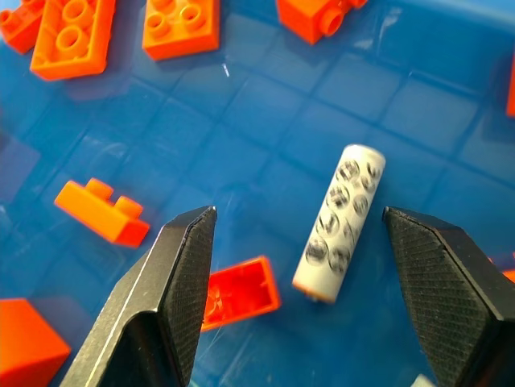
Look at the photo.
Length of the battery seen at column 338, row 222 (longest side)? Round it. close to 0.05 metres
Is the battery seen at column 338, row 222's width under 0.03 metres? Write 1 for yes and 0 for no. 1
